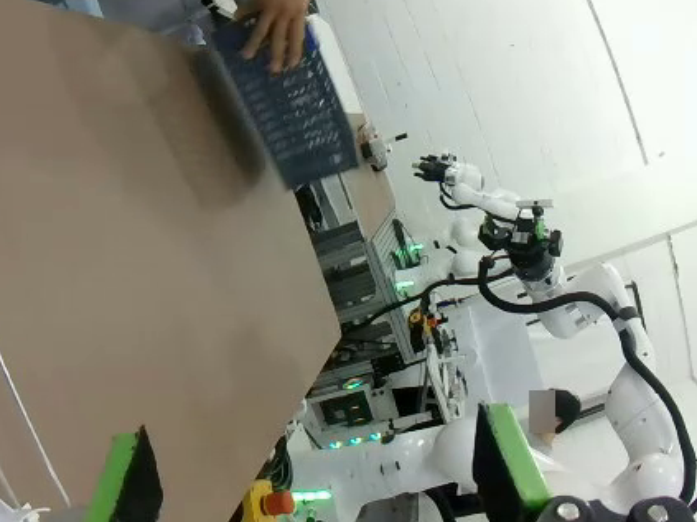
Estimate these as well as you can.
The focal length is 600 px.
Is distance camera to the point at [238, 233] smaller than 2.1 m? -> yes
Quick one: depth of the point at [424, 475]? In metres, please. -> about 0.98 m
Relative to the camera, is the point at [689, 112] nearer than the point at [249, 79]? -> no
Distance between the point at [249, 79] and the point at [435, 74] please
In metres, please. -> about 3.32 m
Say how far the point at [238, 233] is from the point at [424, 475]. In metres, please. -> about 0.51 m
